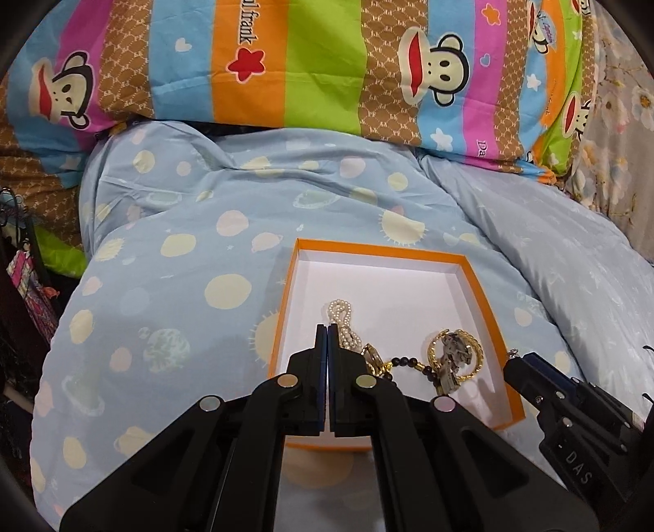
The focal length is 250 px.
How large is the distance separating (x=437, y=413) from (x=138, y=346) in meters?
0.249

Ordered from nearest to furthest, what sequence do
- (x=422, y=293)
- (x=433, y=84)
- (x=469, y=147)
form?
(x=422, y=293) → (x=433, y=84) → (x=469, y=147)

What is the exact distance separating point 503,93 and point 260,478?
813mm

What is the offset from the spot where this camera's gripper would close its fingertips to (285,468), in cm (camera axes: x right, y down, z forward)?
(-2.8, 10.6, 0.1)

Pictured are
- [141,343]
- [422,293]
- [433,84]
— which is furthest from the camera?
[433,84]

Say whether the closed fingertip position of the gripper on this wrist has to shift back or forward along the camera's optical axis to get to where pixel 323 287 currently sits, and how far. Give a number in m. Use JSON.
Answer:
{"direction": "forward", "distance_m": 0.130}

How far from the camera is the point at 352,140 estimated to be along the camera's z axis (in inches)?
16.22

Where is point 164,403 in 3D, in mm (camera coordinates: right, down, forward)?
(-133, 113, 151)

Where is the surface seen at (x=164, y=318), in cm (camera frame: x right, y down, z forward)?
(-16.3, 5.3, 21.1)

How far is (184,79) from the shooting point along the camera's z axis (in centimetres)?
30.1

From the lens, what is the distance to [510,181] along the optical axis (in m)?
0.528

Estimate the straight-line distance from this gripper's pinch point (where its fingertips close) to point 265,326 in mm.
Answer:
108

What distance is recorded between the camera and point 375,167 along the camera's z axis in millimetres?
400

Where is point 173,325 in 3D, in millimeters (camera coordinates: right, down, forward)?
(-150, 58, 207)

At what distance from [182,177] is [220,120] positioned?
0.129 m

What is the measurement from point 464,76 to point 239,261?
60.8cm

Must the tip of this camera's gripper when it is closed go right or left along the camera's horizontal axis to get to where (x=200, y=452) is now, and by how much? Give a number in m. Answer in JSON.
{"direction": "left", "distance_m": 0.031}

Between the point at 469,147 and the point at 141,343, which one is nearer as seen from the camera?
the point at 141,343

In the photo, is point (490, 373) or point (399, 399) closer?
point (399, 399)

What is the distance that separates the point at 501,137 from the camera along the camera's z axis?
508 mm

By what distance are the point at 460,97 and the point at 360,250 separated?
19.74 inches

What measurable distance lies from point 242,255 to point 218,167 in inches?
9.38

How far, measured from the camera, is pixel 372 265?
0.287 meters

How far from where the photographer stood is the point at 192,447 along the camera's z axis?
1.79 inches

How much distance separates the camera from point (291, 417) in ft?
0.216

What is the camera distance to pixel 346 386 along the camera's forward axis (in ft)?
0.256

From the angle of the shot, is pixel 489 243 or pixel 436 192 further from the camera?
pixel 436 192
